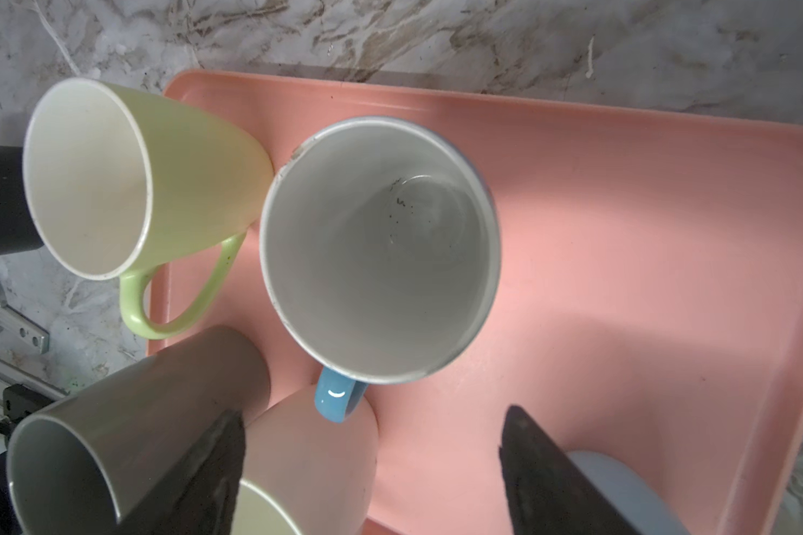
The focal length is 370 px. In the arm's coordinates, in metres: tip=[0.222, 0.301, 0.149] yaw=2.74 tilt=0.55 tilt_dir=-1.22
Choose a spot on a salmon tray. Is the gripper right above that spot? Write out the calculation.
Salmon tray: at (649, 234)
Where the gripper would land: (398, 380)
Error right in the picture ≈ 0.093 m
Error up in the picture ≈ 0.036 m
Picture right, in the arm's axes = (cos(yaw), sin(yaw)) = (cos(2.74), sin(2.74)) = (-0.920, 0.391)
Picture up, in the arm's axes = (-sin(yaw), cos(yaw)) = (-0.391, -0.920)
Move = error right × picture right + error up × picture up = 0.093 × (-0.920, 0.391) + 0.036 × (-0.391, -0.920) = (-0.100, 0.003) m
New position = tip + move = (0.222, 0.301) + (-0.100, 0.003) = (0.122, 0.304) m
Length of the move = √((-0.100)² + 0.003²) = 0.100 m
Lined up (within 0.02 m)? 0.100 ≥ 0.02, so no
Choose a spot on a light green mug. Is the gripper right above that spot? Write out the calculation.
Light green mug: at (96, 179)
Where the gripper would land: (398, 380)
Error right in the picture ≈ -0.173 m
Error up in the picture ≈ 0.061 m
Picture right, in the arm's axes = (cos(yaw), sin(yaw)) = (cos(2.74), sin(2.74)) = (-0.920, 0.391)
Picture up, in the arm's axes = (-sin(yaw), cos(yaw)) = (-0.391, -0.920)
Move = error right × picture right + error up × picture up = -0.173 × (-0.920, 0.391) + 0.061 × (-0.391, -0.920) = (0.135, -0.124) m
New position = tip + move = (0.222, 0.301) + (0.135, -0.124) = (0.357, 0.177) m
Length of the move = √(0.135² + (-0.124)²) = 0.183 m
Lined up (within 0.02 m)? 0.183 ≥ 0.02, so no
